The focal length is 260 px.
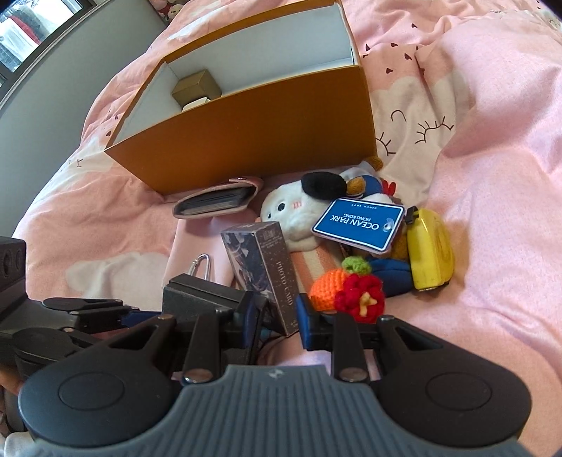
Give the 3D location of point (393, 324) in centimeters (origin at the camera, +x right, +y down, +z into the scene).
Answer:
(4.1, 3.1, 8.2)

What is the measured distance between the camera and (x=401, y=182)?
248 millimetres

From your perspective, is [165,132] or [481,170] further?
[165,132]

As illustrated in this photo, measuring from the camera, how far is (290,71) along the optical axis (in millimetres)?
361

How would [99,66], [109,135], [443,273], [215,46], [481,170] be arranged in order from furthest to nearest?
[99,66]
[109,135]
[215,46]
[481,170]
[443,273]

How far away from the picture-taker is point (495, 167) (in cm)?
15.1

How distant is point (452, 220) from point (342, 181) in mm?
96

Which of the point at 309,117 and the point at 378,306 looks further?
the point at 309,117

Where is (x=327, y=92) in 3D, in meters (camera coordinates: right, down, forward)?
(0.039, -0.108, 0.174)

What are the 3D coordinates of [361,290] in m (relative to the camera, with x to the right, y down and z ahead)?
(0.050, 0.031, 0.146)

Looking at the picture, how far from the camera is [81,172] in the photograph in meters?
0.323

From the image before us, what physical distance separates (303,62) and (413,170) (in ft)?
0.816

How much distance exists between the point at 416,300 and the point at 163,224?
0.287 m

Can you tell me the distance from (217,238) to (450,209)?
21.5cm

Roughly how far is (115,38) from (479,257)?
205.9 centimetres

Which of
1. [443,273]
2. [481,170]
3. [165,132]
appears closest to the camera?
[443,273]

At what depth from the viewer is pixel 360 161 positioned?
9.81 inches

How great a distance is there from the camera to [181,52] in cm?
32.9

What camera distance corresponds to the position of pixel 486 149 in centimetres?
17.3

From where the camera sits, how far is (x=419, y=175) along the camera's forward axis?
9.33 inches

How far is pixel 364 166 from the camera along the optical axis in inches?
9.07

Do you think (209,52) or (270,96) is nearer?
(270,96)

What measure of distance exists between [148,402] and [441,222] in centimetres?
18.9
